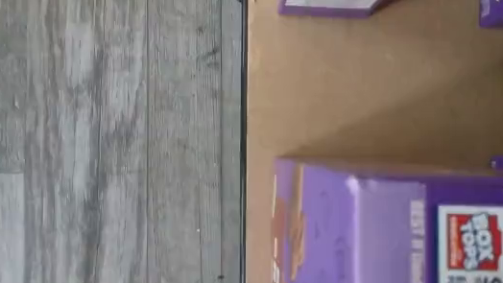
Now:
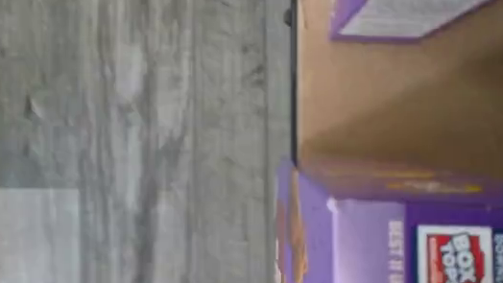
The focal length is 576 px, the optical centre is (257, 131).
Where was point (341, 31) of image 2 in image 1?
[287, 1]
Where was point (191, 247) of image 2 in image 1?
[142, 235]
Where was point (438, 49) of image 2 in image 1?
[390, 25]
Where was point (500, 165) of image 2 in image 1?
[453, 144]
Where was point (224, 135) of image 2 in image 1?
[177, 119]
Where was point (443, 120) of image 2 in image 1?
[395, 97]
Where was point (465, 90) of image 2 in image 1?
[417, 67]
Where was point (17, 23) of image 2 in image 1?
out of view
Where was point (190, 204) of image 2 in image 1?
[141, 190]
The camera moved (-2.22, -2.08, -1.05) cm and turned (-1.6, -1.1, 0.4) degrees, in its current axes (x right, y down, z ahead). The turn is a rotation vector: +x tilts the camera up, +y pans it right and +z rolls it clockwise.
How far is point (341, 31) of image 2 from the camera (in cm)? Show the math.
Same point in image 1: (287, 1)
Lens distortion: small
Corrected for the turn = (287, 1) rotated by (1.6, 1.1, -0.4) degrees = (297, -16)
Disparity in y = -16 − 31 = -47 px
Pixels from centre = -16 − 131 = -147 px
Depth = (focal length × move down − pixels from centre × move ahead) ÷ disparity = (576 × (-2.08) − (-147) × (-1.05)) ÷ (-47) = (-1198.08 − 154.35) ÷ (-47) = -1352.43 ÷ (-47) = 28.8 cm
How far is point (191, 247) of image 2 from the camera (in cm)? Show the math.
Same point in image 1: (142, 235)
Lens distortion: small
Corrected for the turn = (142, 235) rotated by (1.6, 1.1, -0.4) degrees = (155, 219)
Disparity in x = 155 − 191 = -36 px
Pixels from centre = 155 − 257 = -102 px
Depth = (focal length × move right − pixels from centre × move ahead) ÷ disparity = (576 × (-2.22) − (-102) × (-1.05)) ÷ (-36) = (-1278.72 − 107.1) ÷ (-36) = -1385.82 ÷ (-36) = 38.5 cm
